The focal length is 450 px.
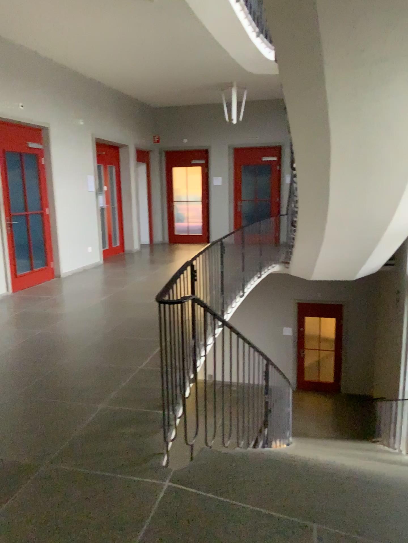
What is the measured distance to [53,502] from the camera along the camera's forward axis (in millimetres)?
2096

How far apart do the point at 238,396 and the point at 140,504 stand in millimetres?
1241

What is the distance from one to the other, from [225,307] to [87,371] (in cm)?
179

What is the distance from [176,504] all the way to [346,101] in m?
3.17

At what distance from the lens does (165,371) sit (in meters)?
2.45

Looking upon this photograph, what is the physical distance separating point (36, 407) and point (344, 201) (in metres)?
3.60

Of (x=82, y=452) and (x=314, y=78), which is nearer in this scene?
(x=82, y=452)

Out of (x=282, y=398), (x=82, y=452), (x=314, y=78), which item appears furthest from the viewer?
(x=282, y=398)

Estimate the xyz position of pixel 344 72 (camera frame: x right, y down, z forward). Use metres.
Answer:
(1.05, -1.45, 3.35)

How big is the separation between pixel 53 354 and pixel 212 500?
7.58 feet

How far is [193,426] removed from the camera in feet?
9.29

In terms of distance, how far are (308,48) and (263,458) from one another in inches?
110

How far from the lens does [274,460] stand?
94.3 inches

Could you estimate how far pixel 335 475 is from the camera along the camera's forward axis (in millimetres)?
2312

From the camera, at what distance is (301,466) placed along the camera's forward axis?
2.35m

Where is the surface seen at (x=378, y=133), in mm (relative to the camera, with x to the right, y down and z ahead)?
(1544, -1165, 3959)

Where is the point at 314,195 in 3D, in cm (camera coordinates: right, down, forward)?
(118, -75, 477)

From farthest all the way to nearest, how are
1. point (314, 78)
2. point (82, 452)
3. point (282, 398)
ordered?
point (282, 398) → point (314, 78) → point (82, 452)

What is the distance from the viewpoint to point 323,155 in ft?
14.2

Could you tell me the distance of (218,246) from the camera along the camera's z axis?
15.5 ft

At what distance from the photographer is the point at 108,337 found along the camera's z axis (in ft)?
14.3
